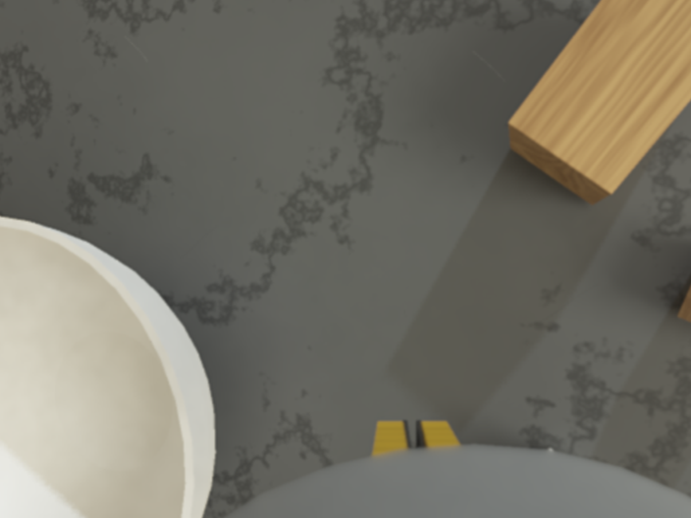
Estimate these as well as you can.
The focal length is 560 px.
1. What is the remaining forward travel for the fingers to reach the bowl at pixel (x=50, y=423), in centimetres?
about 11.4 centimetres
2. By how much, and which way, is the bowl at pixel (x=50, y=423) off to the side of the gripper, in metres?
0.158 metres left
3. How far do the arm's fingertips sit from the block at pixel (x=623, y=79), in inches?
about 4.4 inches
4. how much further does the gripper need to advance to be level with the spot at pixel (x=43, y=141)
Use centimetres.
about 14.7 centimetres
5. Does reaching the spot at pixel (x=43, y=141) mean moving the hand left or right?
left
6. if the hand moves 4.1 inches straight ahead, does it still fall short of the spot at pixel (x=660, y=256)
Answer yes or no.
no
